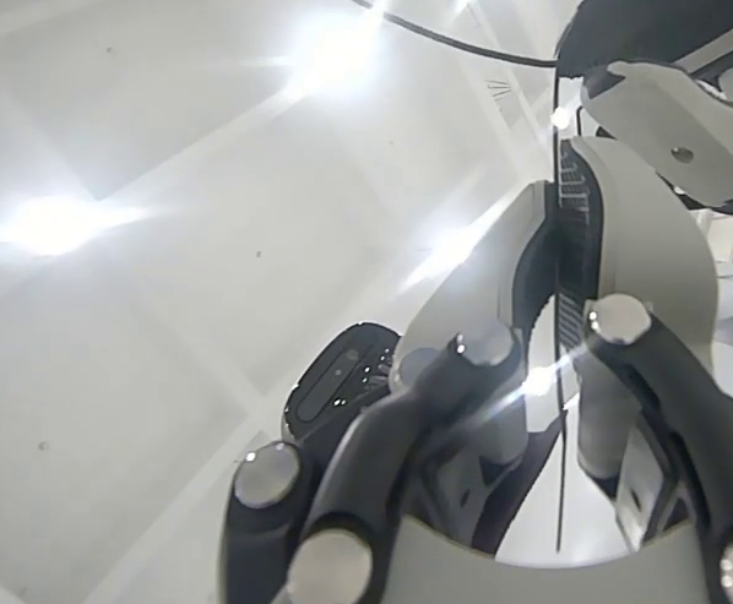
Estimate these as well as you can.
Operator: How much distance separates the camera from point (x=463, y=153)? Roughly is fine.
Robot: 4.8 metres.
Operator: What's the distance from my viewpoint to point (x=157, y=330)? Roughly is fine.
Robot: 4.1 metres.
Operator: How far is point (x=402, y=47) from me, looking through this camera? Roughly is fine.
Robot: 4.6 metres.
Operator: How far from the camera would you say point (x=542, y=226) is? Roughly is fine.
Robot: 0.1 metres.
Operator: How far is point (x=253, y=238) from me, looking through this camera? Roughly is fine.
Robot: 4.3 metres.
